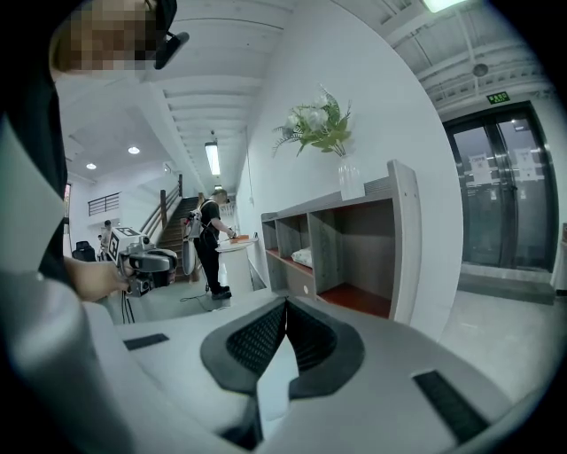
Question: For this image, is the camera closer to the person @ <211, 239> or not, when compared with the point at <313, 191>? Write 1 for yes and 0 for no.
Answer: 0

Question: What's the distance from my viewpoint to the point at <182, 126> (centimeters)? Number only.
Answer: 142.0

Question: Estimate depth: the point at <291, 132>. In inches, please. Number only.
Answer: 12.0

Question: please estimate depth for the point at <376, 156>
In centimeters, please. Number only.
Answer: 28.5

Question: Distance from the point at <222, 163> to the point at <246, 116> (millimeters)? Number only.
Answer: 1501

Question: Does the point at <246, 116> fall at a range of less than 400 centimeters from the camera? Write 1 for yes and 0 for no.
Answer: 1

